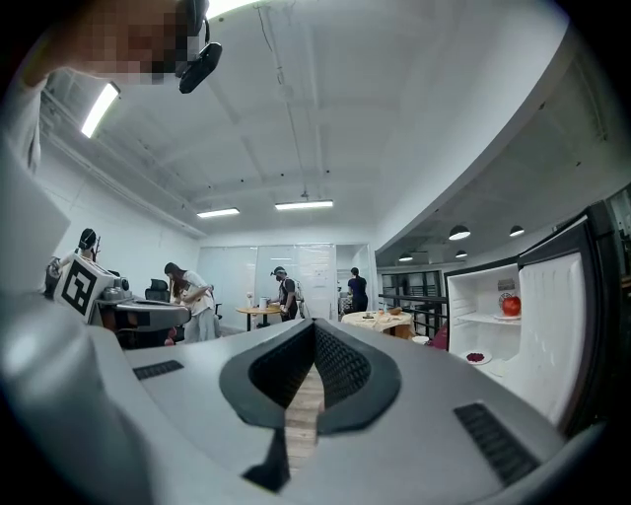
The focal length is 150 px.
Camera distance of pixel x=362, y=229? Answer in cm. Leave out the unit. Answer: 388.4
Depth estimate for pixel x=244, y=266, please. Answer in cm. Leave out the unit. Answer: 378.7
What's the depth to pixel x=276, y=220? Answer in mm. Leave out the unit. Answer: 4122
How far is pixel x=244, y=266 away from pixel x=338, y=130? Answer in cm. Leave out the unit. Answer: 382.0
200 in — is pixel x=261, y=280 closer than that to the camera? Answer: Yes
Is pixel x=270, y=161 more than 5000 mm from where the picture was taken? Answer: No
